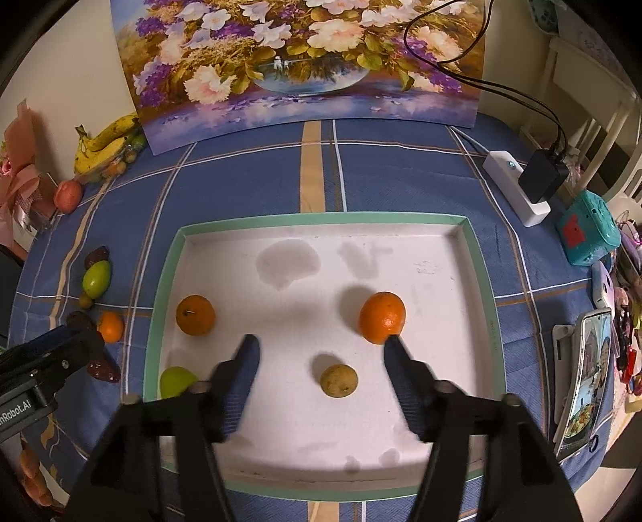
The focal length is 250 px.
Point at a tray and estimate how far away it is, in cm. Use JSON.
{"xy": [293, 280], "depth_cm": 21.5}
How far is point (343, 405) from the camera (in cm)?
16.8
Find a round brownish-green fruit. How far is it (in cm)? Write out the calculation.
Pixel: (340, 379)
Edge pixels: (319, 381), (358, 381)
Apparent size = 358 - 319 = 39 px
Real size ≈ 2.6 cm
Distance from the camera = focal length × real size / apparent size = 250 × 2.6 / 39 = 16.7 cm
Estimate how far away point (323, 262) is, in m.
0.221
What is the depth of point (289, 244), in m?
0.231
